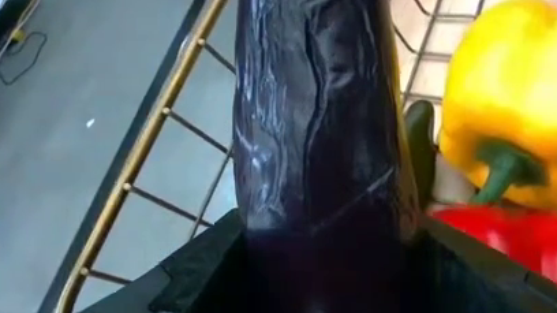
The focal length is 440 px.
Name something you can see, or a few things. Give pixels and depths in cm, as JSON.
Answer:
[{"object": "yellow bell pepper", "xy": [550, 92], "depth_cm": 15.5}, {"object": "dark purple eggplant", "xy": [318, 104], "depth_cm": 7.7}, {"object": "red pepper", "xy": [544, 257], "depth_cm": 12.9}]

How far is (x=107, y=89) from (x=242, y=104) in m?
1.775

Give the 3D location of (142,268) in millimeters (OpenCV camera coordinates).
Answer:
(-388, 321, 1285)

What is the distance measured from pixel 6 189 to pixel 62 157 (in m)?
0.296

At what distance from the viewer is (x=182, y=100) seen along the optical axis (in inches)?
59.03

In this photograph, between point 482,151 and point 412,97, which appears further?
point 412,97

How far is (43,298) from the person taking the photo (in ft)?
4.646

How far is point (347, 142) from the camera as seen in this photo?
0.077 m

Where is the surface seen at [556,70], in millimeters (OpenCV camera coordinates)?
(101, -31, 156)

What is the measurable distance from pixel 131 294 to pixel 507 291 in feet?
0.181

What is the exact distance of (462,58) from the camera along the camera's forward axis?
180 millimetres

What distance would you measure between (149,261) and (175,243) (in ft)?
0.314

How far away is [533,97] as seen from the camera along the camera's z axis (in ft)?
0.515

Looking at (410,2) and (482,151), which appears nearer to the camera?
(482,151)

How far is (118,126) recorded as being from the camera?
1591 millimetres

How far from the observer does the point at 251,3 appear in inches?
3.24

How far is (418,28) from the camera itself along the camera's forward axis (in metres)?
0.278

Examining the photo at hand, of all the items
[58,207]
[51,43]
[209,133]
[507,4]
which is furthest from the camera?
[51,43]
